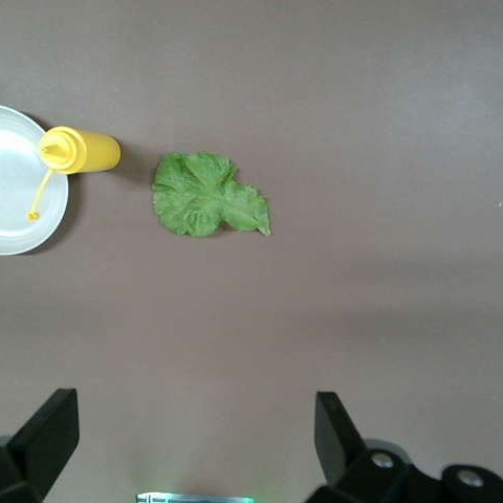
Measured side to side, is the green lettuce leaf at pixel [197, 193] larger than 90 mm? Write 1 for yes and 0 for no.
1
